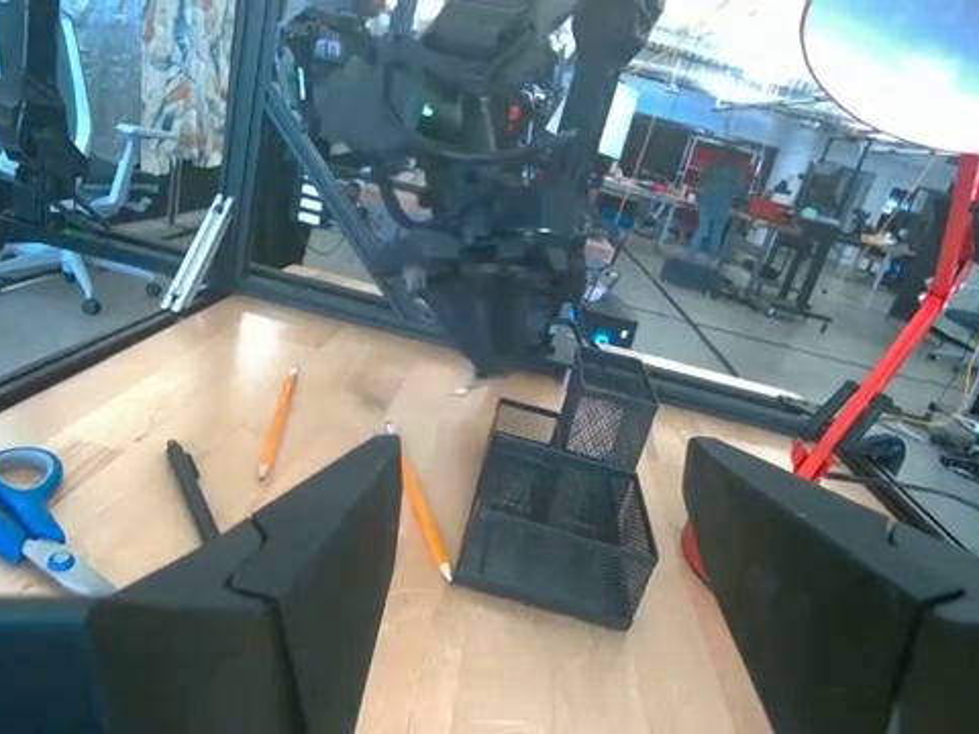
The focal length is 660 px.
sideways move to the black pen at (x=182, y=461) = 7.8 in to the left.
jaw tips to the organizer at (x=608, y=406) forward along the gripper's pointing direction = 13.3 in.
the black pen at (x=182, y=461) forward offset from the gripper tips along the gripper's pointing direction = 11.1 in.
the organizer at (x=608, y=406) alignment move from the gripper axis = 3.5 in to the right, 5.5 in down.
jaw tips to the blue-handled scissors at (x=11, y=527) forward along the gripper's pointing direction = 7.6 in.
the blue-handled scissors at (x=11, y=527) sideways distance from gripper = 9.8 in to the left.
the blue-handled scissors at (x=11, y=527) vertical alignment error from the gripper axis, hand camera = 5.6 in down.
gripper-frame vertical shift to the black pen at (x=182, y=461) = 6.1 in down.
